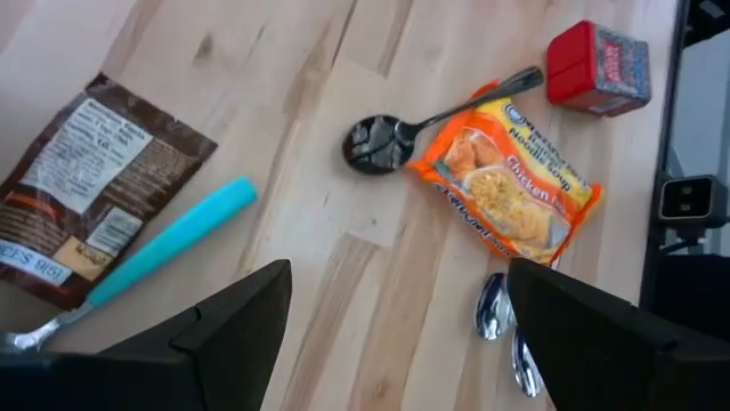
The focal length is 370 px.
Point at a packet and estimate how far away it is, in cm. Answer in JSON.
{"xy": [112, 159], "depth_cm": 21.5}
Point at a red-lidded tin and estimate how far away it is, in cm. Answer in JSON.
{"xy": [597, 66], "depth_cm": 31.6}
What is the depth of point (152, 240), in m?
0.214
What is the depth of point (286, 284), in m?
0.102
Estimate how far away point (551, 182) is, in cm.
29.2
